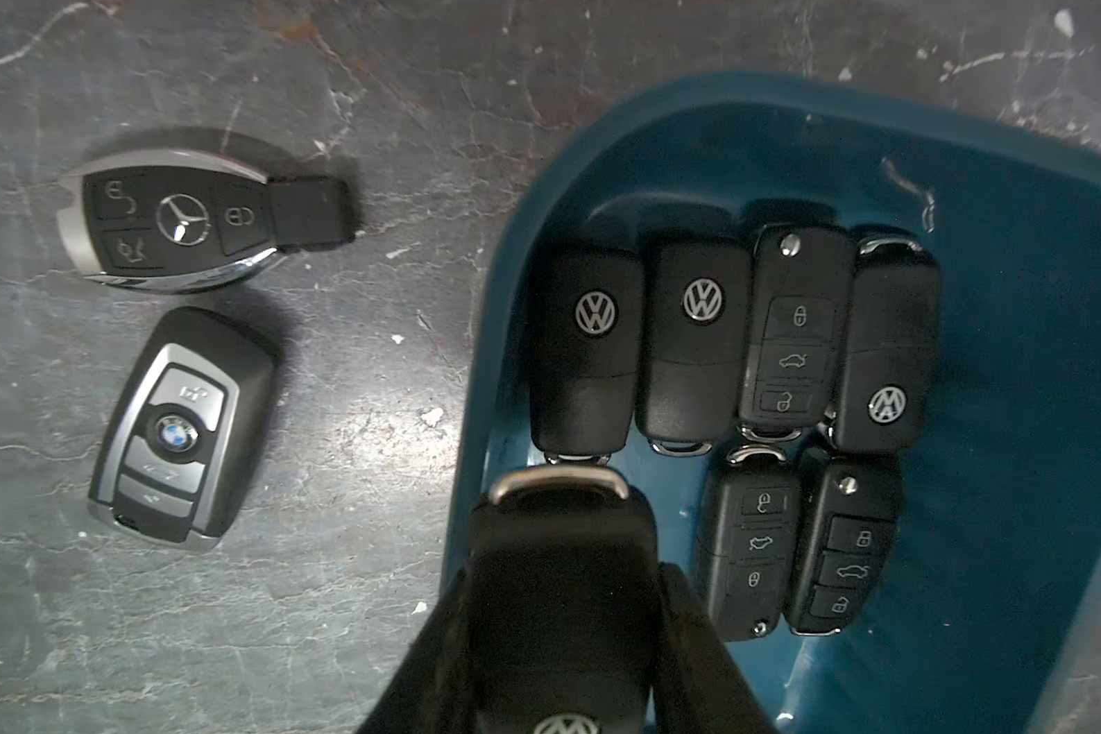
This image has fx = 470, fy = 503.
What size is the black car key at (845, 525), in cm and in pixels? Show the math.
Actual span ~ 6.5 cm
Edges: (835, 631), (853, 456)
Span in the image = sqrt((853 - 835)**2 + (631 - 456)**2) = 176 px
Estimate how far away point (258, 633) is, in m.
0.171
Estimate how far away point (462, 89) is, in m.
0.139
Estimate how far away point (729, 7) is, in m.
0.142
